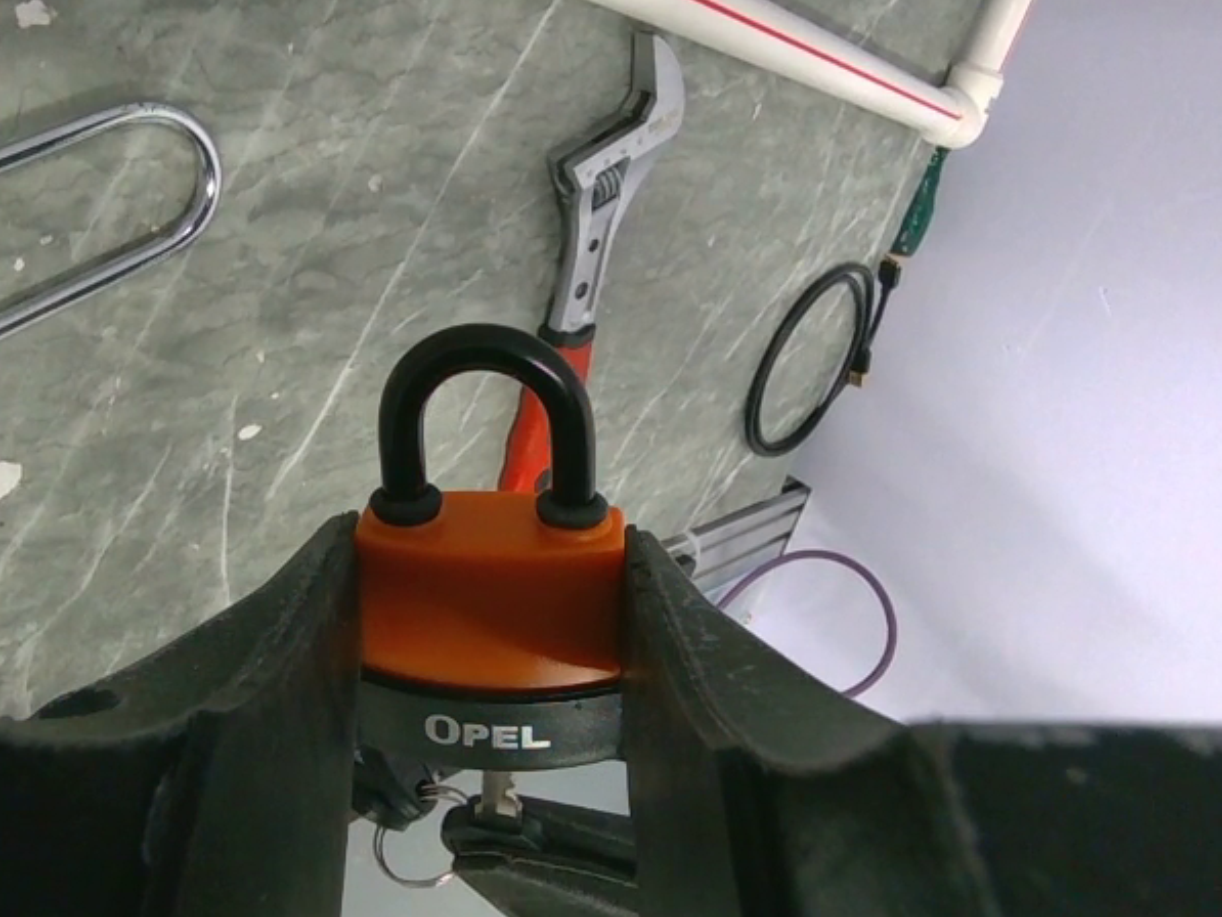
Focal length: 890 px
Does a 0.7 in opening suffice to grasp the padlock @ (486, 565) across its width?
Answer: no
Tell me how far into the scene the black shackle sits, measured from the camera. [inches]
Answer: 4.9
